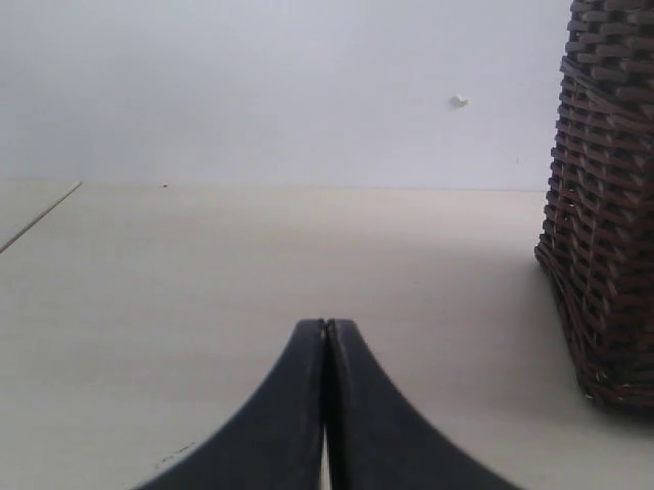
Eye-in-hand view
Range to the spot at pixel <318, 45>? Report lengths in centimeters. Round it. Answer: about 61 cm
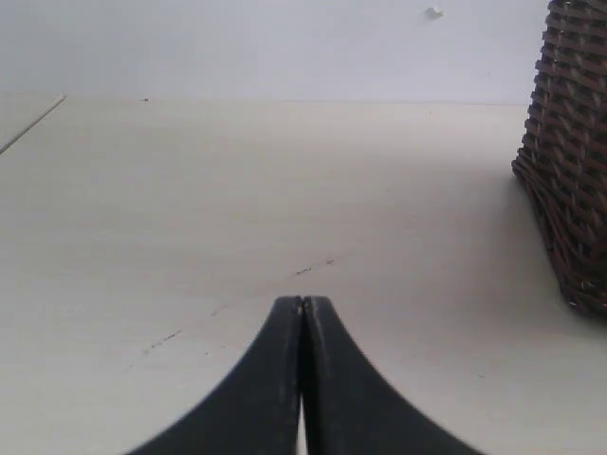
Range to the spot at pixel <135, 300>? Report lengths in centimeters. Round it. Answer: about 36 cm
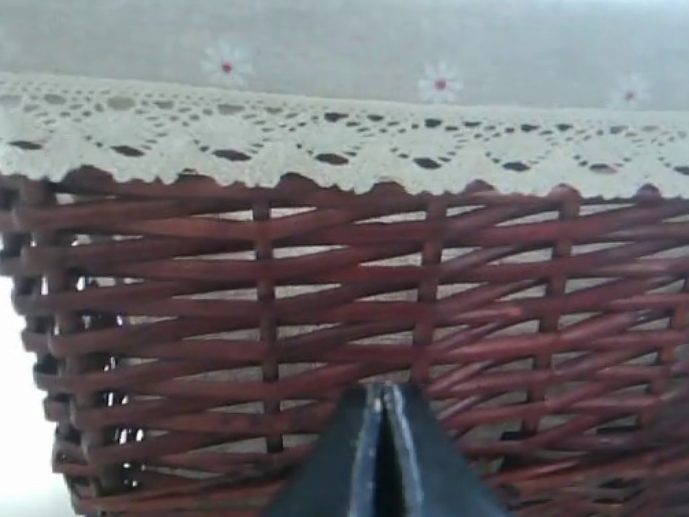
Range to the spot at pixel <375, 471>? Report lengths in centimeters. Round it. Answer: about 9 cm
